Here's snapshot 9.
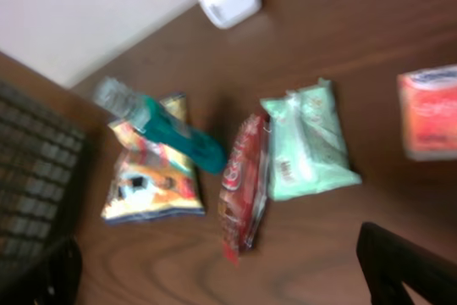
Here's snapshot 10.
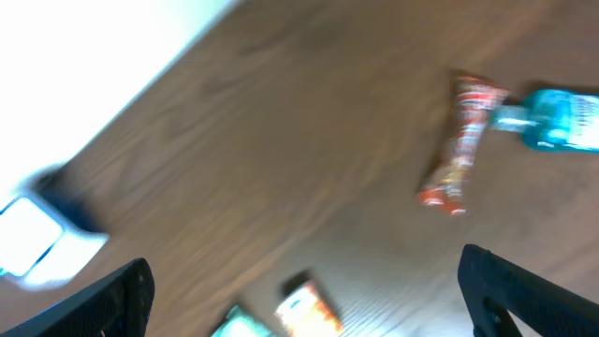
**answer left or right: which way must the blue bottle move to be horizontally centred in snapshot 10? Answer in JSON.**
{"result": "left"}

